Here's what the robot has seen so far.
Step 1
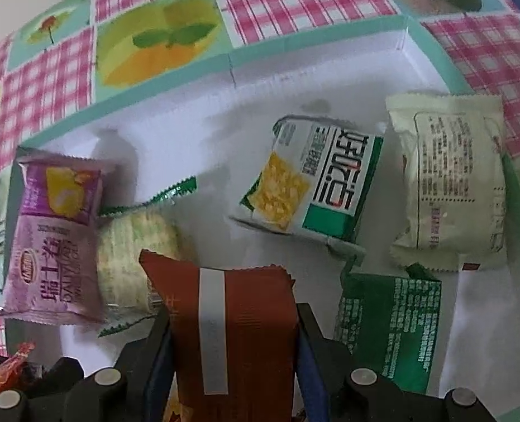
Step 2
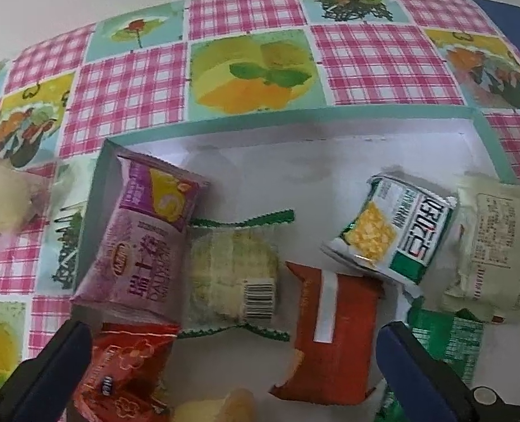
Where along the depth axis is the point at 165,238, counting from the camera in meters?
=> 0.187
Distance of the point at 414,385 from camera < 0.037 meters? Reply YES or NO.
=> NO
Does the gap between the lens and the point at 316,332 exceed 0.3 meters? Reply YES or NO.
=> NO
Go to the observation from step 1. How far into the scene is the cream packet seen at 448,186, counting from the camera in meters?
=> 0.140
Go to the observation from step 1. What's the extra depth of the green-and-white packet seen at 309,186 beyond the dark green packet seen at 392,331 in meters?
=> 0.031
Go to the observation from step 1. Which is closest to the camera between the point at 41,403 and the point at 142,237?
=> point at 41,403
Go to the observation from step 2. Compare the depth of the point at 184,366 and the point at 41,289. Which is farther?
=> point at 41,289
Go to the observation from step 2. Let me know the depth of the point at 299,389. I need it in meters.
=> 0.152
